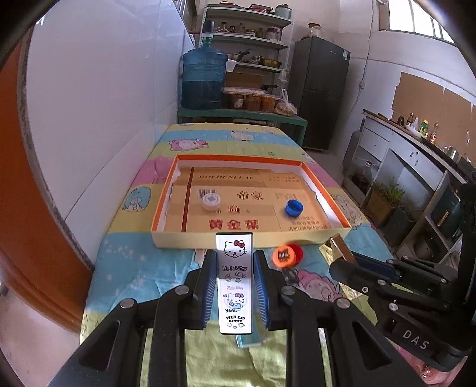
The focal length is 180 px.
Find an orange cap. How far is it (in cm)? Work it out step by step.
Location: (283, 257)
Opposite edges: (272, 258), (295, 254)
Size in pixels = sqrt((295 - 272)^2 + (258 - 254)^2) = 23 px
Actual size ≈ 3.0 cm
Depth = focal length * actual size / size in pixels = 180 * 3.0 / 23 = 23.5 cm
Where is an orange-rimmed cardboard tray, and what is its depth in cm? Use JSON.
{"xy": [167, 190], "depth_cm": 29.4}
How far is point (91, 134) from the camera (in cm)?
18.5
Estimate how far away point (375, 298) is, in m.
0.08
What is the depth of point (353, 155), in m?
1.32
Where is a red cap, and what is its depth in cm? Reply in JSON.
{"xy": [297, 251], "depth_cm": 23.5}
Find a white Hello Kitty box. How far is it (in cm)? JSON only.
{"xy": [234, 274], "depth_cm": 11.5}
